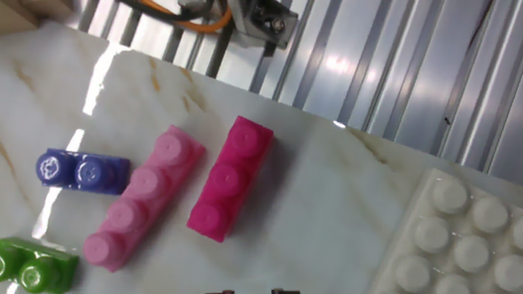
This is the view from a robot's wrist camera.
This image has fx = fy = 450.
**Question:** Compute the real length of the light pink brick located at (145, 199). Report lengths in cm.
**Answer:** 12.1 centimeters.

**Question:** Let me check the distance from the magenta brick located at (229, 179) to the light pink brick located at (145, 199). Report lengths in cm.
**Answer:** 7.7 centimeters.

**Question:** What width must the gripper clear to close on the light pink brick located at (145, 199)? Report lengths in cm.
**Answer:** 3.4 centimeters.

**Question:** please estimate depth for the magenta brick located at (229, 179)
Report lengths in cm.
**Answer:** 32.2 centimeters.

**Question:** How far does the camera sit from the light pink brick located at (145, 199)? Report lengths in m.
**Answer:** 0.354 meters.

